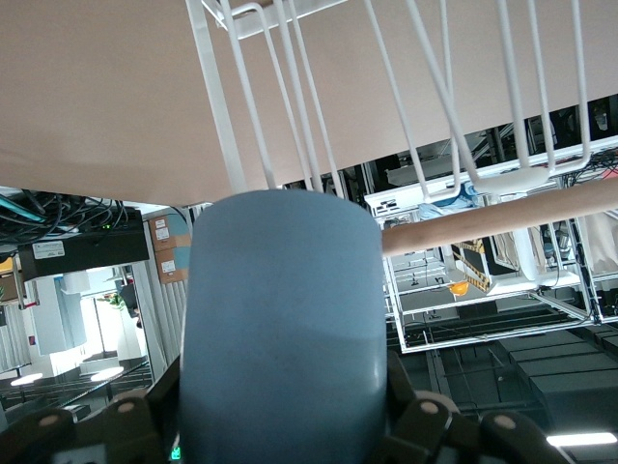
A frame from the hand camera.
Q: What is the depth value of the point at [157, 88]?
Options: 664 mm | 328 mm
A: 328 mm
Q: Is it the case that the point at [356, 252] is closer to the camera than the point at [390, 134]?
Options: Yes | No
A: Yes
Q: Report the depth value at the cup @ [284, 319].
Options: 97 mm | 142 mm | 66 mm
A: 97 mm
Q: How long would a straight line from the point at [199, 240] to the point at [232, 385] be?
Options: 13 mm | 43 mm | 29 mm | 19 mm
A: 43 mm
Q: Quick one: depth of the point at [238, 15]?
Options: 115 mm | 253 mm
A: 253 mm
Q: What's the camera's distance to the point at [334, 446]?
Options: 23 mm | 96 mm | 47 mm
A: 96 mm
